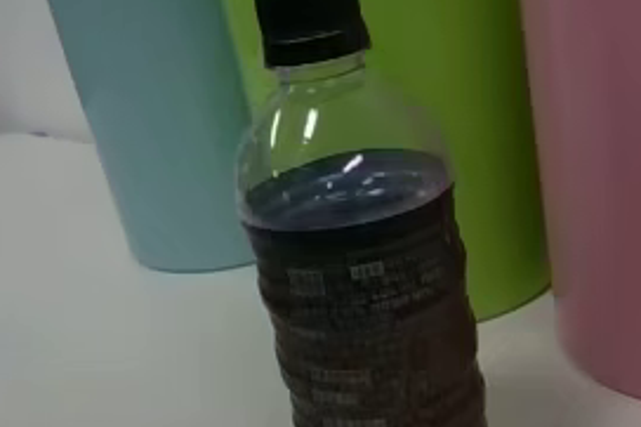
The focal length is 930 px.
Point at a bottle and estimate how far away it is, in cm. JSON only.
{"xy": [349, 215], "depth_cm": 26.2}
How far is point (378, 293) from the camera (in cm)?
27.1
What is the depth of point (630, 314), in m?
0.35
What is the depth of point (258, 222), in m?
0.27
